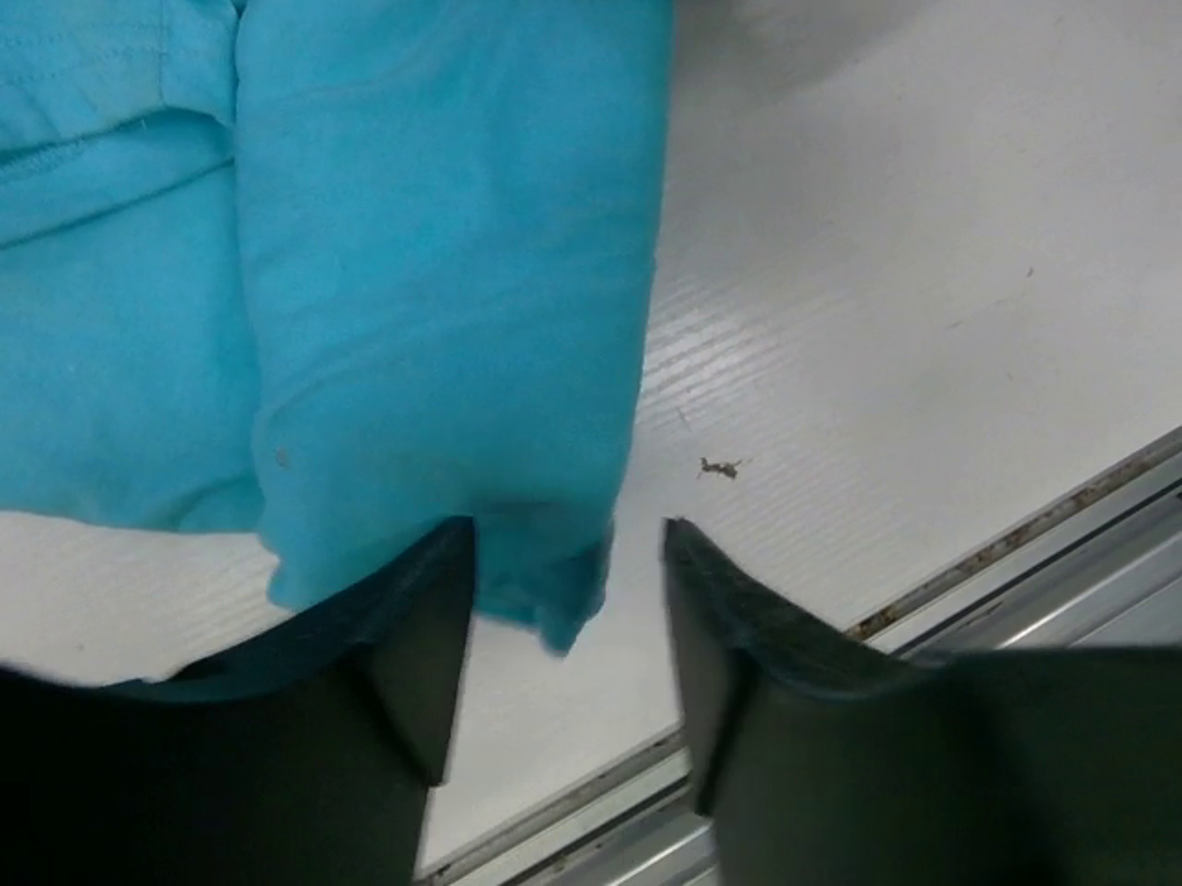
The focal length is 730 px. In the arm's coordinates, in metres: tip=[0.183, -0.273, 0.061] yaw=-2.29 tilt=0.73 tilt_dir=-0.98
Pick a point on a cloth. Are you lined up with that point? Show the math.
Cloth: at (325, 248)
Spot straight below the gripper: (560, 521)
Error right in the image: about -0.046 m
Error up in the image: about 0.059 m
Image right, in the arm's axes = (cos(yaw), sin(yaw)) = (cos(-2.29), sin(-2.29)) = (-0.659, -0.752)
Image up, in the arm's axes = (-sin(yaw), cos(yaw)) = (0.752, -0.659)
Move = error right * image right + error up * image up = -0.046 * (-0.659, -0.752) + 0.059 * (0.752, -0.659) = (0.075, -0.004) m
New position = tip + move = (0.183, -0.273) + (0.075, -0.004) = (0.258, -0.277) m
Distance to move = sqrt(0.075^2 + (-0.004)^2) = 0.075 m
Lined up (within 0.02 m)? 0.075 >= 0.02, so no
